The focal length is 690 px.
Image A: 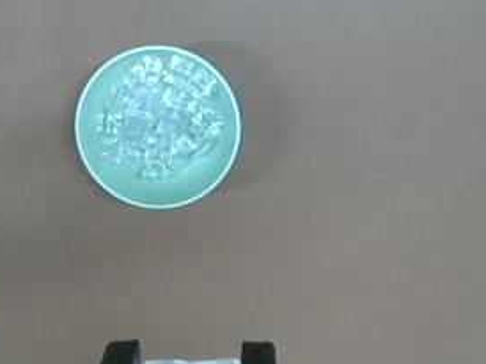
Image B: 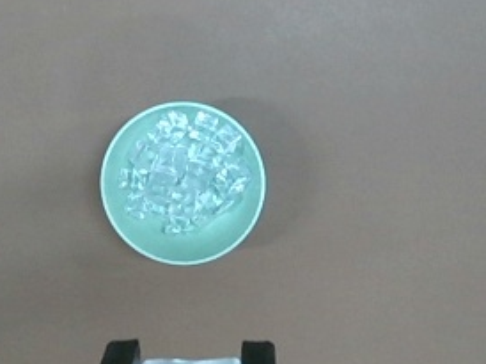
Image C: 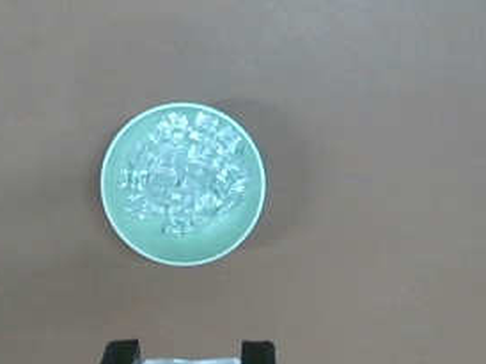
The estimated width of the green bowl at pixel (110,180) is 138 mm.
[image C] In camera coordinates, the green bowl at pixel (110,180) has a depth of 572 mm.
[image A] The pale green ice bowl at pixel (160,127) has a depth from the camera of 586 mm.
